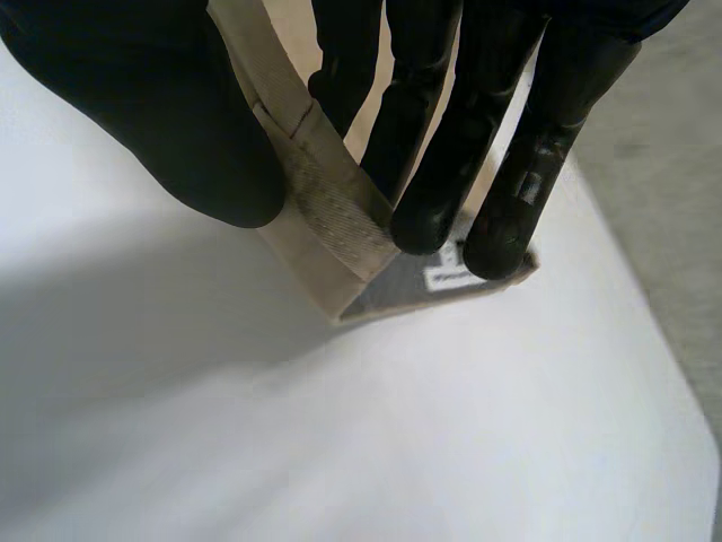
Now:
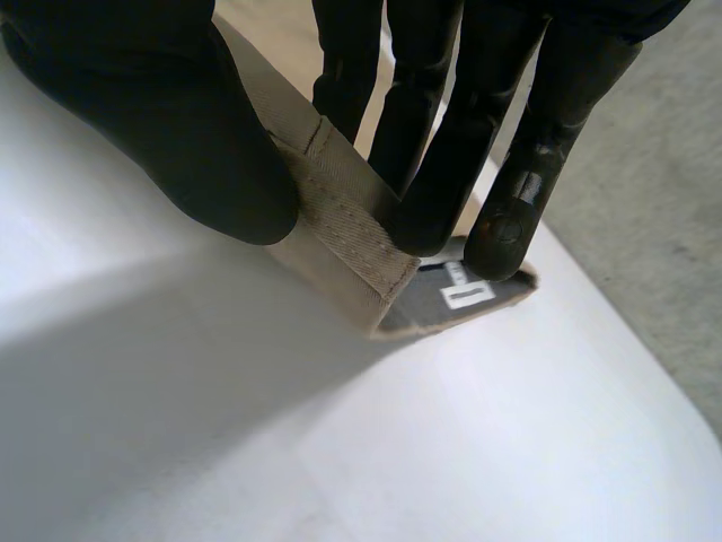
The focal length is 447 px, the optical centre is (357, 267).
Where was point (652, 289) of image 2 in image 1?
[693, 302]
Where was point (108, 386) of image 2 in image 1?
[257, 264]
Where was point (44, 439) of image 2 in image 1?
[223, 285]
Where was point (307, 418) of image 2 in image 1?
[373, 320]
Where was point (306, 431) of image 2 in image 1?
[371, 328]
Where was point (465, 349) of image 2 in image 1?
[499, 306]
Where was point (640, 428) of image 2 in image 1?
[640, 415]
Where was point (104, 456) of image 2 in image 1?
[252, 305]
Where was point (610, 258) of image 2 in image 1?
[660, 264]
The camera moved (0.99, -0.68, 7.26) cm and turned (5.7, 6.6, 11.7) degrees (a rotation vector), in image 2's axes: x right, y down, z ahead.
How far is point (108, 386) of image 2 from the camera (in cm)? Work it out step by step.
Same point in image 1: (257, 264)
Lens distortion: small
With the camera's turn undone = (257, 264) rotated by (-5.7, -6.6, -11.7) degrees = (207, 336)
Disparity in x = 207 - 108 = 99 px
Pixels from centre = 207 - 357 = -150 px
Depth = (focal length * move right - pixels from centre * move ahead) / disparity = (447 * 0.99 - (-150) * 7.26) / 99 = (442.53 - (-1089)) / 99 = 1531.53 / 99 = 15.5 cm
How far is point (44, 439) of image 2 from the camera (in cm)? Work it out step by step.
Same point in image 1: (223, 285)
Lens distortion: small
With the camera's turn undone = (223, 285) rotated by (-5.7, -6.6, -11.7) degrees = (174, 365)
Disparity in x = 174 - 44 = 130 px
Pixels from centre = 174 - 357 = -183 px
Depth = (focal length * move right - pixels from centre * move ahead) / disparity = (447 * 0.99 - (-183) * 7.26) / 130 = (442.53 - (-1328.58)) / 130 = 1771.11 / 130 = 13.6 cm
